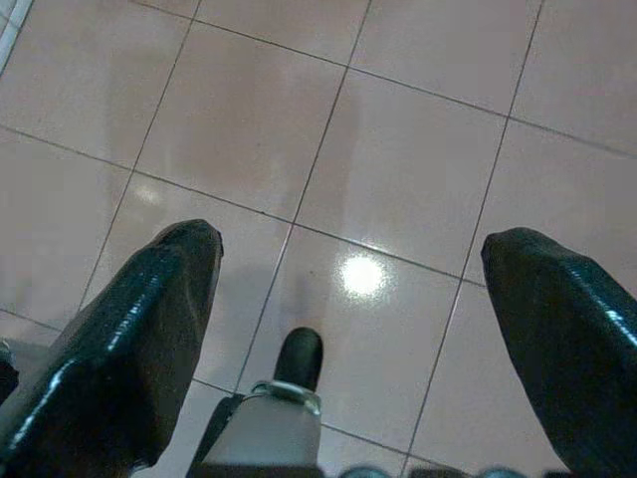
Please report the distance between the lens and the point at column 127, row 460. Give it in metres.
That's 0.063 m.
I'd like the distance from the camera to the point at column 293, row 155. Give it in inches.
Roughly 27.4 in from the viewpoint.
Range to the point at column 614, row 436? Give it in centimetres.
6.0 cm from the camera.
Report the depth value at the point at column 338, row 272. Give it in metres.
About 0.666 m from the camera.
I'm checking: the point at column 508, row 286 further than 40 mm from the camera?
yep
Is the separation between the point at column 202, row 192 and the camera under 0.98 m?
yep
